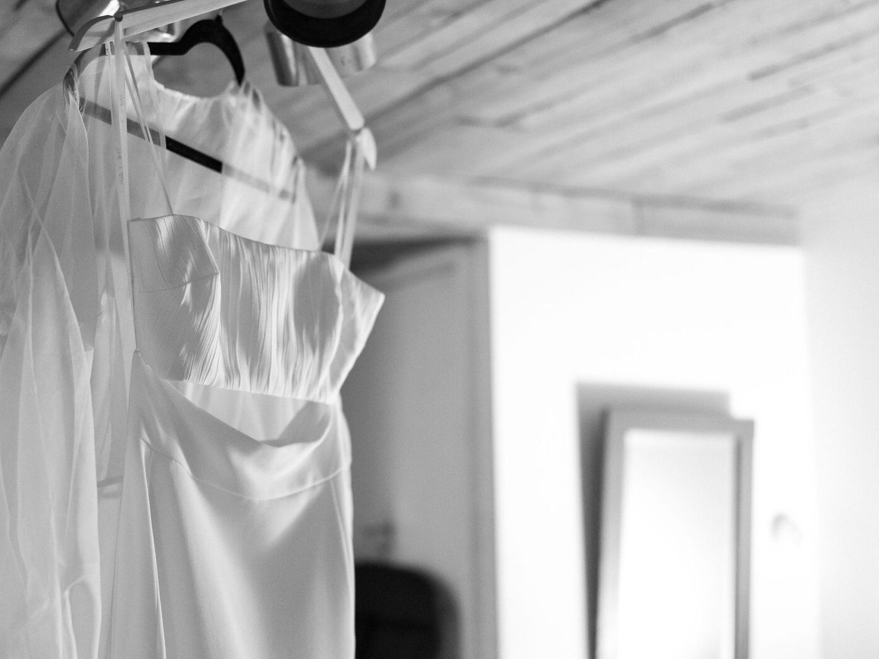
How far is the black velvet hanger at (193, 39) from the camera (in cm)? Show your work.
Endpoints: (149, 45), (244, 78)
Real size: about 11.5 cm
Apparent size = sqrt((244 - 149)^2 + (78 - 45)^2) = 101 px
Focal length: about 1390 px
Depth = focal length * real size / apparent size = 1390 * 11.5 / 101 = 158.3 cm
